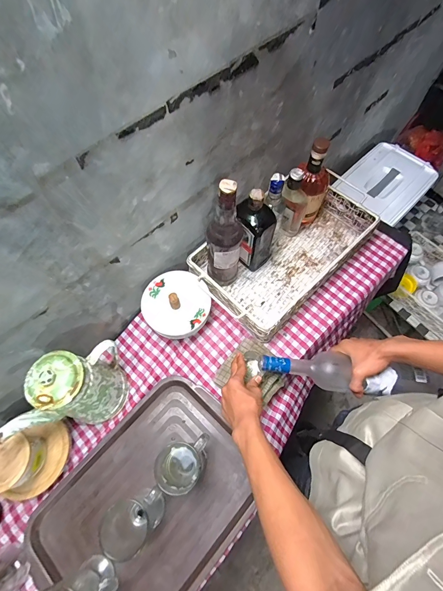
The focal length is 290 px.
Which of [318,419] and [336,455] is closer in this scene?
[336,455]

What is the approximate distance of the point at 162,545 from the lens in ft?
1.806

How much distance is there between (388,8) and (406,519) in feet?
3.125

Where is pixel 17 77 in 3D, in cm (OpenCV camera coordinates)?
(-19.5, -20.9, 28.2)

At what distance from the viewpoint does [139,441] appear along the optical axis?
626mm

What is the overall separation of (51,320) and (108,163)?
0.304 metres

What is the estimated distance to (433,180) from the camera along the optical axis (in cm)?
106.4

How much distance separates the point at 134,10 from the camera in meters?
0.312

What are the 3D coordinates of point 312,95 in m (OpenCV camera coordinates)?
(0.203, -0.445, 0.656)

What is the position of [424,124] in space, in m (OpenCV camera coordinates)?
(0.886, -0.745, 1.286)

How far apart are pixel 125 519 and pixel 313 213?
0.777 meters

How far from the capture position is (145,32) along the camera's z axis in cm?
33.5

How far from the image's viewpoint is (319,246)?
76.8 centimetres

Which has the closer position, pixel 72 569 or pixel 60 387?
pixel 60 387

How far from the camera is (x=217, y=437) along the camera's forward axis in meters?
0.622

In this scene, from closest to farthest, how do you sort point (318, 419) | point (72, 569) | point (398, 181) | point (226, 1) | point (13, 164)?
point (13, 164) < point (226, 1) < point (72, 569) < point (398, 181) < point (318, 419)

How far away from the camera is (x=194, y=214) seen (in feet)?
2.107

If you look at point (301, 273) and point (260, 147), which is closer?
point (260, 147)

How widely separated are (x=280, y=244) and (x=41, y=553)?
0.818m

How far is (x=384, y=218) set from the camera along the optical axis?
0.999 metres

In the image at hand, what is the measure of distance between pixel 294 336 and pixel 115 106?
539 millimetres

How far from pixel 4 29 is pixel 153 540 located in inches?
29.66

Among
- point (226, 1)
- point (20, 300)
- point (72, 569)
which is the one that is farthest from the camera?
point (72, 569)
